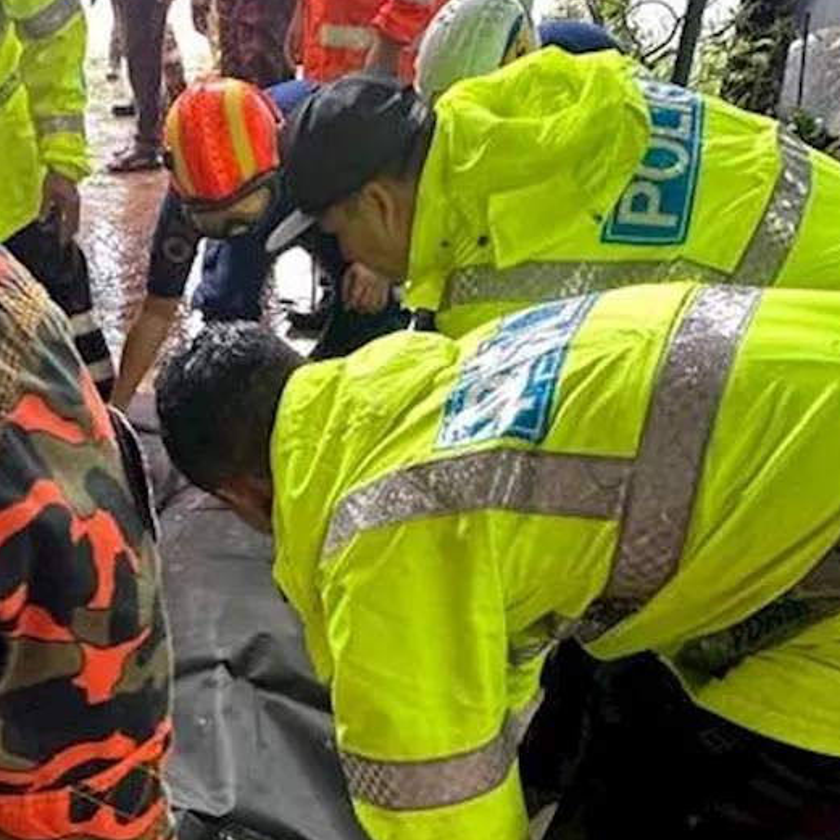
Q1. Give the depth of the spot at pixel x=663, y=790 relative to the camera. A rough figure will do.
A1. From the viewpoint of this photo, the spot at pixel x=663, y=790 is 1.5m away.

Q2. What's the camera's distance to the black cap? A rough figure will do.
A2. From the lens, the black cap is about 1.9m away.

Q3. Is the red helmet seen at x=221, y=141 less than 2m from the camera? Reply YES or NO.
A3. NO

Q4. Of the spot at pixel x=771, y=748 and the spot at pixel x=208, y=784, which is a longer way from the camera?
A4. Between the spot at pixel x=771, y=748 and the spot at pixel x=208, y=784, the object deeper in the scene is the spot at pixel x=208, y=784.

Q5. Q: distance between the black cap seen at x=342, y=145 and the spot at pixel x=719, y=157? A rough figure will do.
A5. Going straight from the black cap seen at x=342, y=145 to the spot at pixel x=719, y=157 covers 0.5m.

